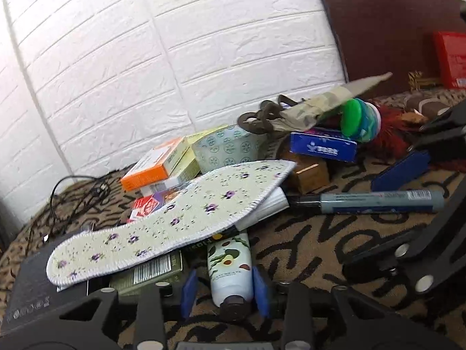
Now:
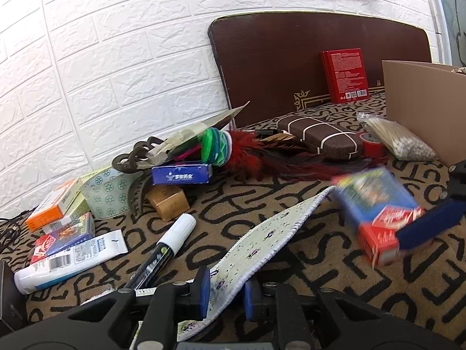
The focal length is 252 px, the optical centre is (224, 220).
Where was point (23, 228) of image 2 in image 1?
[113, 188]
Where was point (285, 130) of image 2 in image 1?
[416, 110]
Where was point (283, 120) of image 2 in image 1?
[412, 99]
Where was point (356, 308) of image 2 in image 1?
on the gripper
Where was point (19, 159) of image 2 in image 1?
[110, 116]
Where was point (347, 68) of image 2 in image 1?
[458, 53]
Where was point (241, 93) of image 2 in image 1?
[357, 65]
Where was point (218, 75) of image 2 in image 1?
[333, 43]
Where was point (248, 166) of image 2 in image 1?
[394, 144]
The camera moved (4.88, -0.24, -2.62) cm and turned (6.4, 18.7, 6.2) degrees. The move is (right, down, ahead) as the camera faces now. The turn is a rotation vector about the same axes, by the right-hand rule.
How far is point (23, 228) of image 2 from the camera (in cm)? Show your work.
In image 1: (113, 188)
Lens distortion: too large to triangulate
Estimated depth ≈ 29.7 cm
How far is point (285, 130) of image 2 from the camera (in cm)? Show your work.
In image 1: (416, 110)
Lens distortion: too large to triangulate
Estimated depth ≈ 30.1 cm
